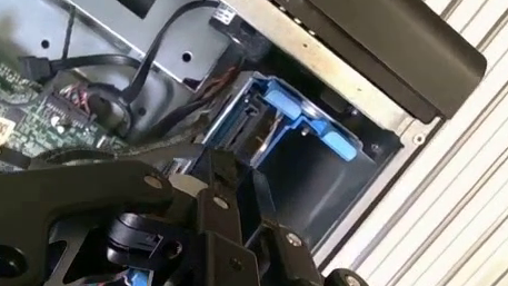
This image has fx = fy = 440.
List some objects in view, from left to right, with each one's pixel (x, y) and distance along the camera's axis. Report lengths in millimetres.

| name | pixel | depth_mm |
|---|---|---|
| black cable | [57, 66] | 283 |
| black cable | [133, 89] | 238 |
| black cable | [178, 115] | 242 |

